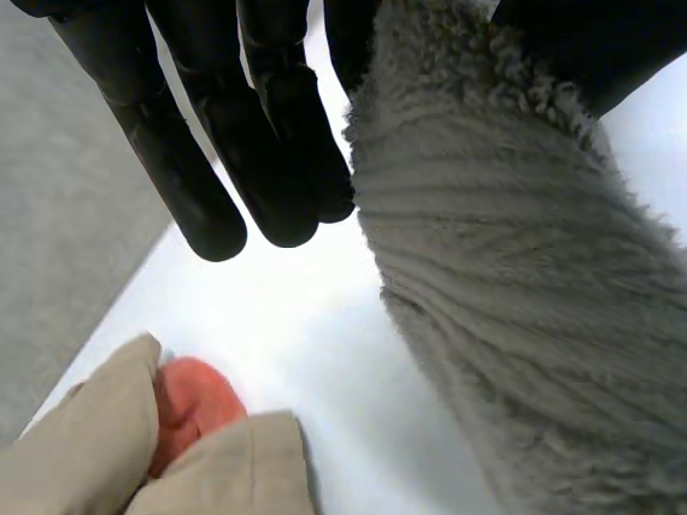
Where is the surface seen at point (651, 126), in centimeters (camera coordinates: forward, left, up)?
(28.4, -18.7, 8.0)

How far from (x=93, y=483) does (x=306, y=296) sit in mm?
196

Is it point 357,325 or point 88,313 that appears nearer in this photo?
point 357,325

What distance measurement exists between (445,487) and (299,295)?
8.01 inches

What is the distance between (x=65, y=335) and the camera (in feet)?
2.125

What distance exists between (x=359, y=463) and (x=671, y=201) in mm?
229

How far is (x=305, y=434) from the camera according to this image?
1.049ft

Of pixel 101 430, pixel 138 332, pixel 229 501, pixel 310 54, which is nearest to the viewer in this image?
pixel 229 501

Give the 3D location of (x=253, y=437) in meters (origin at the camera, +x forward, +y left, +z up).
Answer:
(0.298, 0.056, -0.113)

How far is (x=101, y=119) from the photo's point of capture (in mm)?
629

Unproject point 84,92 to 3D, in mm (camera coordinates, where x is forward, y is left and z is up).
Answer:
(610, 338, 217)

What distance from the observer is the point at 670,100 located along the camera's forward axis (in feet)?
0.940

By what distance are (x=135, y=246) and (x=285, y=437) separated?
48.7 cm

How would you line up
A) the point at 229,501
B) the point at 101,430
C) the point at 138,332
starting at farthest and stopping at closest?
the point at 138,332 → the point at 101,430 → the point at 229,501

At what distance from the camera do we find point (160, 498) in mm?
263

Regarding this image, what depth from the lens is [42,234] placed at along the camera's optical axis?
0.610m

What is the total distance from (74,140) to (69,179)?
0.172 ft

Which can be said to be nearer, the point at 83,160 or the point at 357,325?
the point at 357,325

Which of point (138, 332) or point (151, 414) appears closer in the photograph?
point (151, 414)

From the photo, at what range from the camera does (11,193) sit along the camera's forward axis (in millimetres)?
581

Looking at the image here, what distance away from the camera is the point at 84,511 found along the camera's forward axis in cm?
27.1

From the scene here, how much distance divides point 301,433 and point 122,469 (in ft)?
0.376

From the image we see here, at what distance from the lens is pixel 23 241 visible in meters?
0.598
